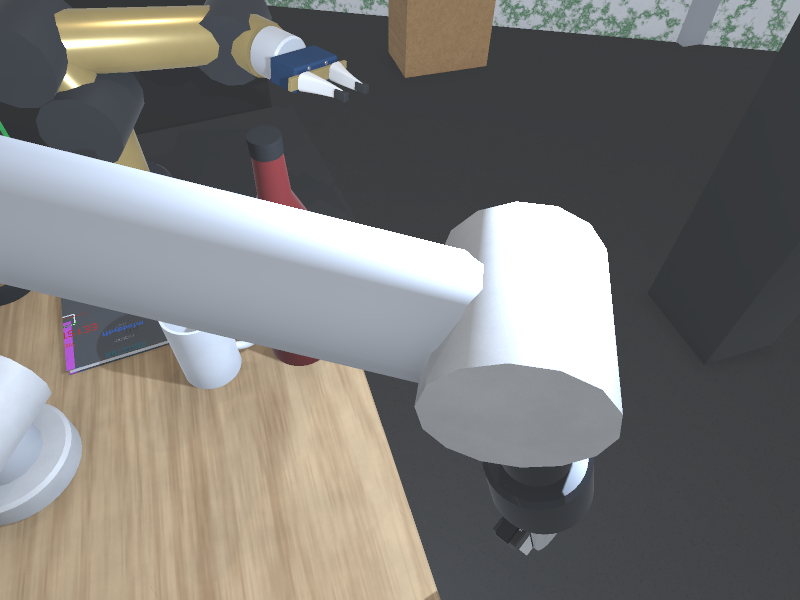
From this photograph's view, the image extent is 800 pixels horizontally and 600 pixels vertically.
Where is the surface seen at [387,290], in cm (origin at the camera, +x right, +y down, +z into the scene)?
(-0.6, -0.4, 26.1)

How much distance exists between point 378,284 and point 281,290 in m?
0.044

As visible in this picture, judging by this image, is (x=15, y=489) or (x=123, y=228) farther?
(x=15, y=489)

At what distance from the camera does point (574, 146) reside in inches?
96.91

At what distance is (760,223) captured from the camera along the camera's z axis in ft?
4.692

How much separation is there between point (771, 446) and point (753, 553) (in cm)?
32.6

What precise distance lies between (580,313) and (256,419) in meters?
0.481

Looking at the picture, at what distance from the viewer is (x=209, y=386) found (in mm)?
669

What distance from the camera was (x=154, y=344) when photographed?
27.61 inches

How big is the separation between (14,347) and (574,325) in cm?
71.8

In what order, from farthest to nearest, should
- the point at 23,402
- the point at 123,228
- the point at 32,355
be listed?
the point at 32,355
the point at 23,402
the point at 123,228

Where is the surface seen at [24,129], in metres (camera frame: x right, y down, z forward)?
(-0.753, -0.342, 1.143)

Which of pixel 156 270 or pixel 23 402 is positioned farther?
pixel 23 402

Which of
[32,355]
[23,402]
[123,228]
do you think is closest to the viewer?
[123,228]

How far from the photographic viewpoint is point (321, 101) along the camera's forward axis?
264.7 cm

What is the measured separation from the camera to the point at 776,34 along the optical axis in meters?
3.004

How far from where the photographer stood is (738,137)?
1.435m

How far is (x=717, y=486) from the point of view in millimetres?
1495

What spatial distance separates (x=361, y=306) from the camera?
0.856ft

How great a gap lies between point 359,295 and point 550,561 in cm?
132.7

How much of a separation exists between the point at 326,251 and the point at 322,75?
0.595m

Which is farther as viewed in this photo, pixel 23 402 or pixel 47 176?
pixel 23 402

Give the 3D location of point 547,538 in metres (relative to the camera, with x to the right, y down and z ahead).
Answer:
(0.121, 0.196, 0.468)
